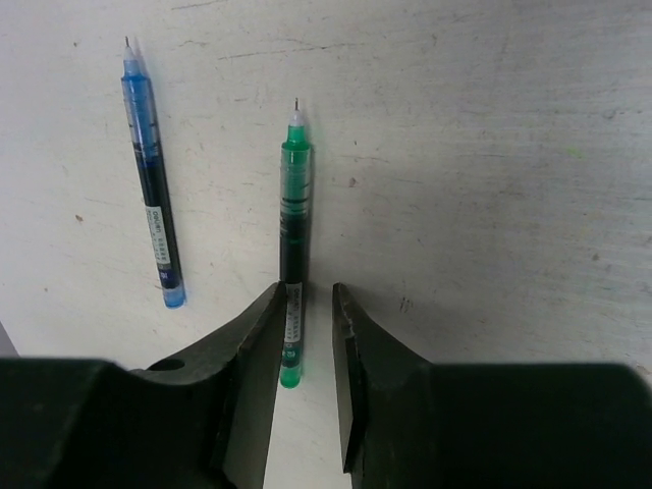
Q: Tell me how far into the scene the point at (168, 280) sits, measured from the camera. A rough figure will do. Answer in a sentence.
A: Looking through the camera, the point at (168, 280) is about 19 centimetres away.
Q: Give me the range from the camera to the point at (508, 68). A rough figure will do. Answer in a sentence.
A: In camera coordinates, the point at (508, 68) has a depth of 9 centimetres.
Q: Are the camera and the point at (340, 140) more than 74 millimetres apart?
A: yes
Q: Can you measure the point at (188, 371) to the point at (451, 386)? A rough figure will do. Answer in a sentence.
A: The vector from the point at (188, 371) to the point at (451, 386) has a length of 5 centimetres.
